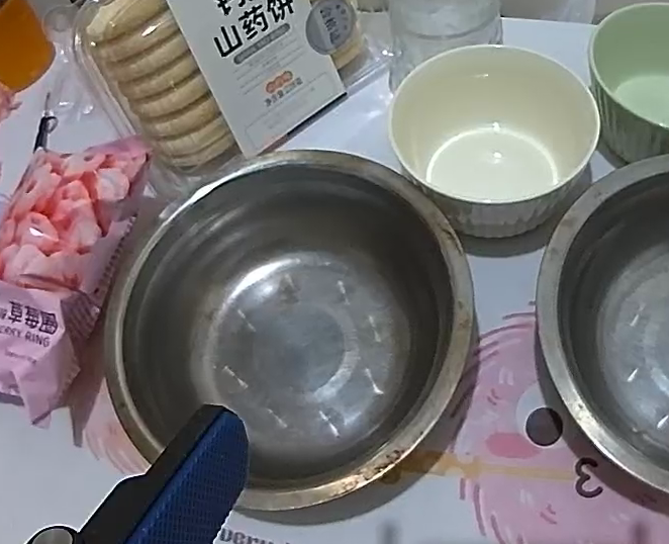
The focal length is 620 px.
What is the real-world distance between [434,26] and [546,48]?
12.2 cm

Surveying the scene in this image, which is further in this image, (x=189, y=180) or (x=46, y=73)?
(x=46, y=73)

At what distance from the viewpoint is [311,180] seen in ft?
1.083

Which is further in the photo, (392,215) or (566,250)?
(392,215)

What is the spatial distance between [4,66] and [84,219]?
283 millimetres

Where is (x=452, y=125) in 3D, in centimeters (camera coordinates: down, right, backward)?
(-9.0, 7.1, -37.0)

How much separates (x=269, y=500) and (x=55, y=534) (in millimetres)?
175

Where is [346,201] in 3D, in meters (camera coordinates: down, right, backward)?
(-0.036, 0.006, -0.326)

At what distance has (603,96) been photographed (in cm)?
30.9

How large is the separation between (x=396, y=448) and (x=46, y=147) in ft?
1.232

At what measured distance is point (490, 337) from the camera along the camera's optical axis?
12.27 inches

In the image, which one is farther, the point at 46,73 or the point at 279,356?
the point at 46,73

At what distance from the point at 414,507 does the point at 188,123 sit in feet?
0.824

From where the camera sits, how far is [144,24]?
32.2 cm

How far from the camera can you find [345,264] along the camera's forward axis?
34.5 cm

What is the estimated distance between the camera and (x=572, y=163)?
1.073 ft

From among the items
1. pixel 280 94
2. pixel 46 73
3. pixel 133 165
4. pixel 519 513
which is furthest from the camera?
pixel 46 73

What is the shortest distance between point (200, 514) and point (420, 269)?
8.67 inches

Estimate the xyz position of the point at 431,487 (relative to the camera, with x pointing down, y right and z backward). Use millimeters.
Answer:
(103, 42, -282)

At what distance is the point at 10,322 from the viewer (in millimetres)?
313

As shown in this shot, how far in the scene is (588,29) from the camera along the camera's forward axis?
406mm

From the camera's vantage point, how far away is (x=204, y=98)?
366 millimetres

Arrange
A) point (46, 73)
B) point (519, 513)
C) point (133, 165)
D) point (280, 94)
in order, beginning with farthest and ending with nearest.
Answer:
point (46, 73) > point (280, 94) > point (133, 165) > point (519, 513)
